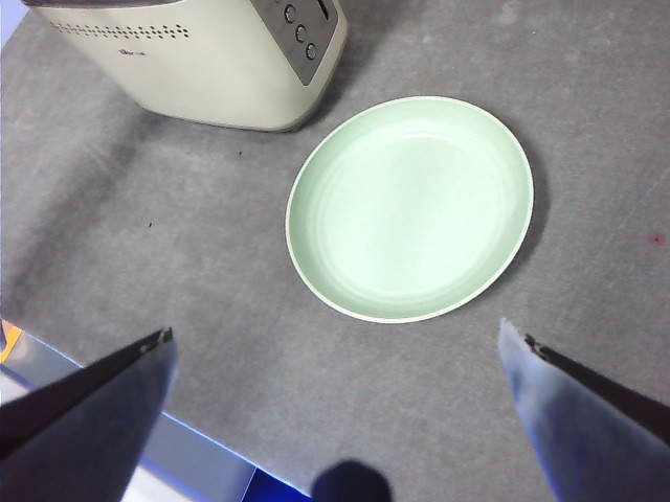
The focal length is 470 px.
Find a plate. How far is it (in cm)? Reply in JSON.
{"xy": [408, 213], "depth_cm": 38.6}
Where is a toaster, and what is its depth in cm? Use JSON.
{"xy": [233, 63], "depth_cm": 37.6}
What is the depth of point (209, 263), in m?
0.45
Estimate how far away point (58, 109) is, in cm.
62.6
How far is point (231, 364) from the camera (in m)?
0.40
